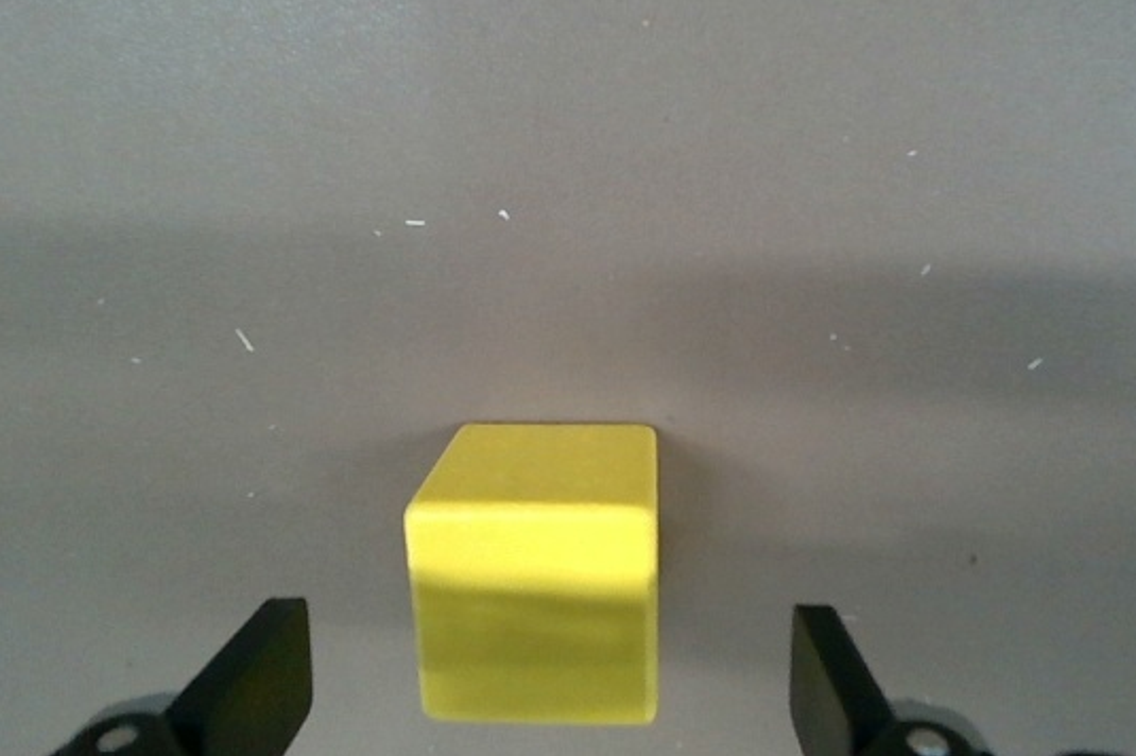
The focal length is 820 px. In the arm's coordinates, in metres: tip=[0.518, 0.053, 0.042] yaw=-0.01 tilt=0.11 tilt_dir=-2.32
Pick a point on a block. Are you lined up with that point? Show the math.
Block: pixel (538, 568)
Where the gripper would land: (560, 617)
Error right in the image ~ -0.004 m
Error up in the image ~ 0.011 m
Image right, in the arm's axes = (cos(yaw), sin(yaw)) = (cos(-0.01), sin(-0.01)) = (1.000, -0.010)
Image up, in the arm's axes = (-sin(yaw), cos(yaw)) = (0.010, 1.000)
Move = error right * image right + error up * image up = -0.004 * (1.000, -0.010) + 0.011 * (0.010, 1.000) = (-0.004, 0.011) m
New position = tip + move = (0.518, 0.053) + (-0.004, 0.011) = (0.514, 0.064) m
Distance to move = sqrt((-0.004)**2 + 0.011**2) = 0.012 m
Lined up (within 0.02 m)? 0.012 < 0.02, so yes
